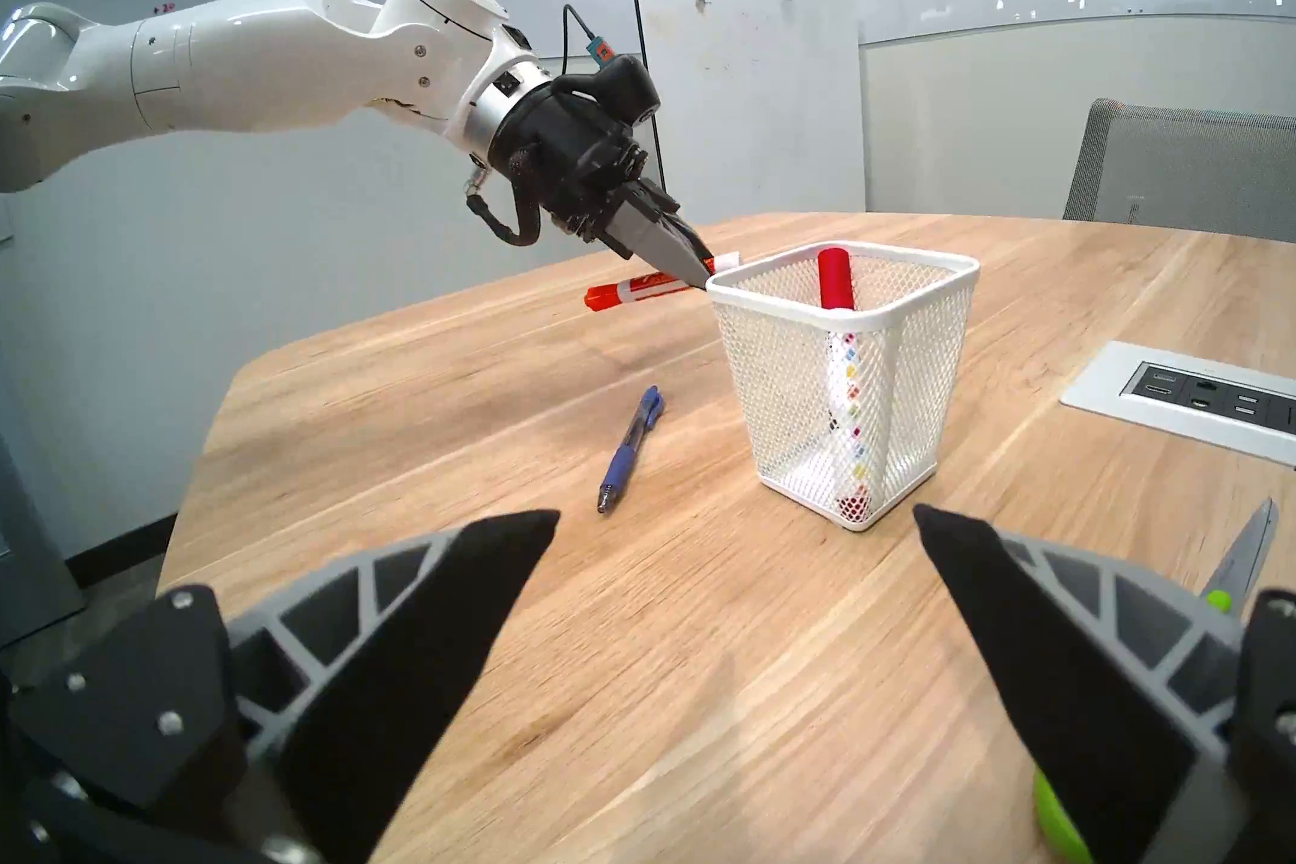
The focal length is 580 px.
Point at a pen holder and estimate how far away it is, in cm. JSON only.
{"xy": [845, 392], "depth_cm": 22.5}
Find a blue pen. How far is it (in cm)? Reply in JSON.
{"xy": [621, 467], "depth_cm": 31.9}
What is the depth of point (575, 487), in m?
0.323
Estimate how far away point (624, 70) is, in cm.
35.2
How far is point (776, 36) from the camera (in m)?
2.310
